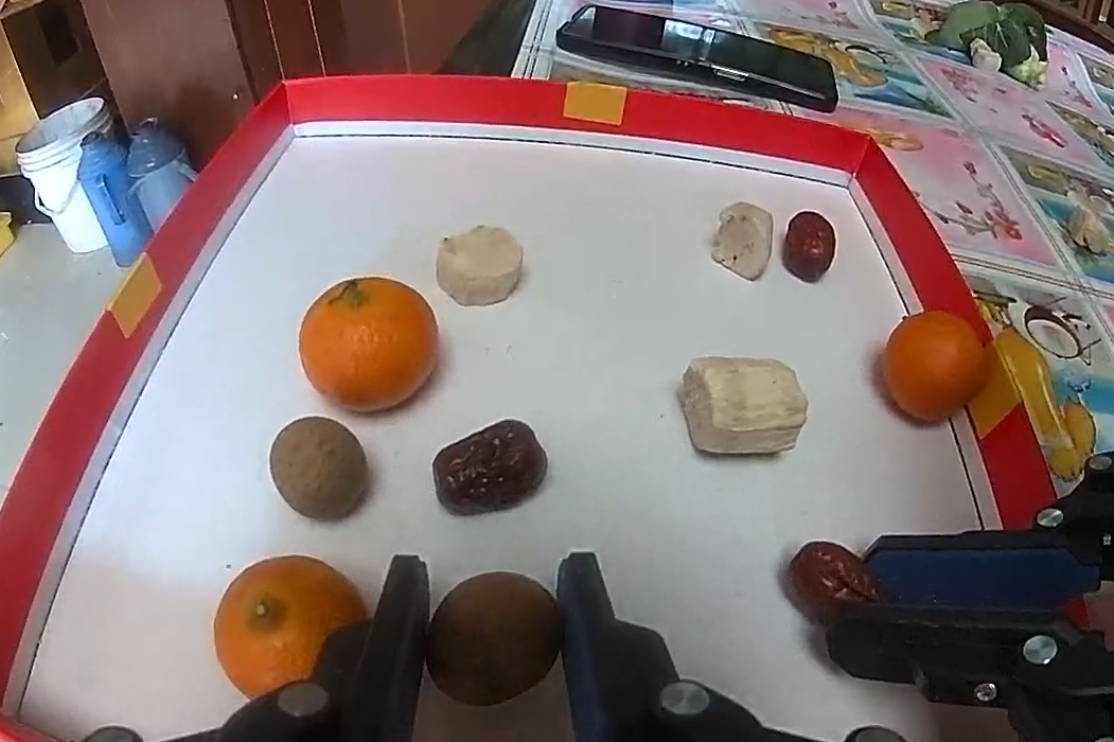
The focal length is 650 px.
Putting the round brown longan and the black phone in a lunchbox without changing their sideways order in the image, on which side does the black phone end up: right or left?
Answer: Right
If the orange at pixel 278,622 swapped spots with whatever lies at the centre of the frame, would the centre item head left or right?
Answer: Left
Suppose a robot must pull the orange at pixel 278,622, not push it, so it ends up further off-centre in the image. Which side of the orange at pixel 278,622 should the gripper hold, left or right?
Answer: Left
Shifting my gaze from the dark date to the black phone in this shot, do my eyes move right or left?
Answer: Right
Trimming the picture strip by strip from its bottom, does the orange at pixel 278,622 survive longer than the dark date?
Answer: No
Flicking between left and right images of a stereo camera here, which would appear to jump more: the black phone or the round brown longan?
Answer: The round brown longan
